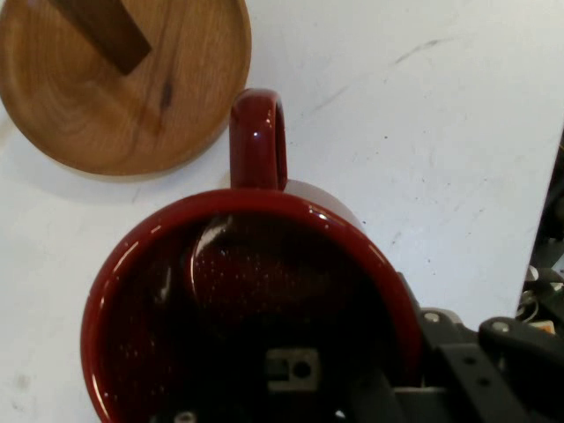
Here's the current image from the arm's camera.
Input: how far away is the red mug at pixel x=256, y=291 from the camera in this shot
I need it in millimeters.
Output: I'd estimate 183 mm.
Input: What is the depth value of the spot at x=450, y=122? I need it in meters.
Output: 0.315 m.
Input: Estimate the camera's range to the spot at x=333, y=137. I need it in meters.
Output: The depth is 0.317 m.
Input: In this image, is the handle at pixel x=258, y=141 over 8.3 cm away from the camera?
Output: Yes.
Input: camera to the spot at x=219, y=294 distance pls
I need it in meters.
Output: Maybe 0.185 m.
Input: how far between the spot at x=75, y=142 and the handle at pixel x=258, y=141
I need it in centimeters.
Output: Estimated: 19.8 cm.
